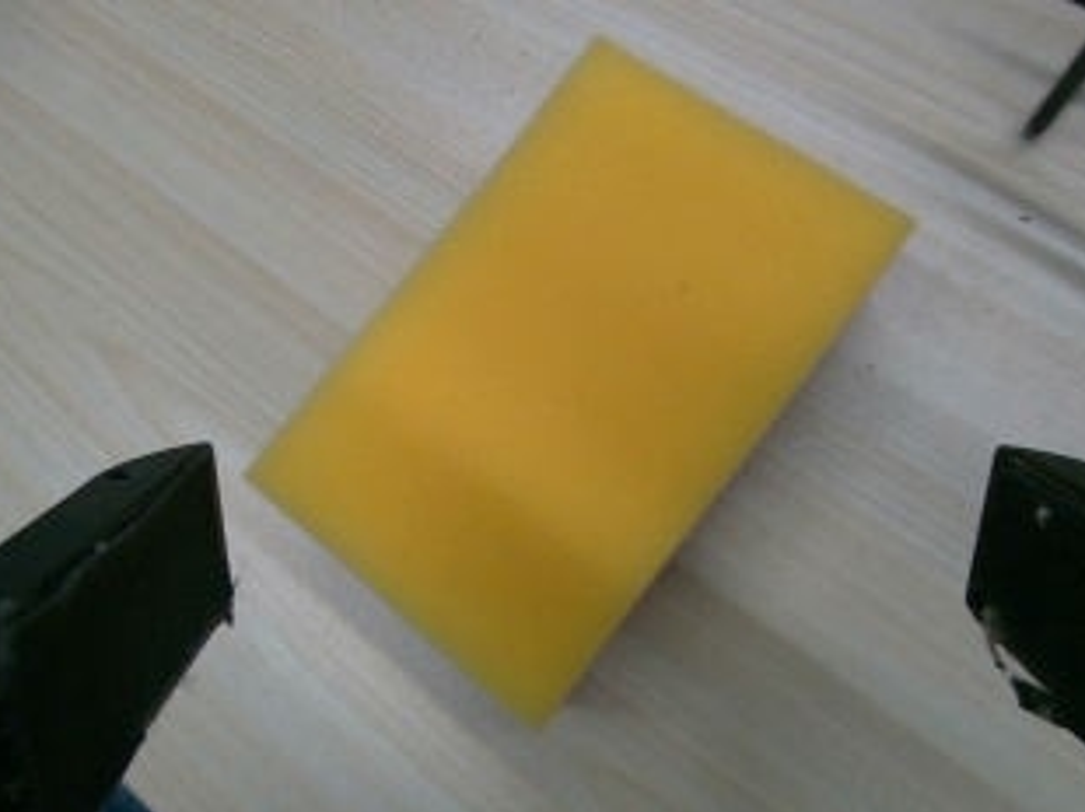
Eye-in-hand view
the yellow sponge at (509, 449) - width - 7 cm
the yellow sponge at (509, 449) measured length - 11 cm
camera range to the yellow sponge at (509, 449) - 13 cm
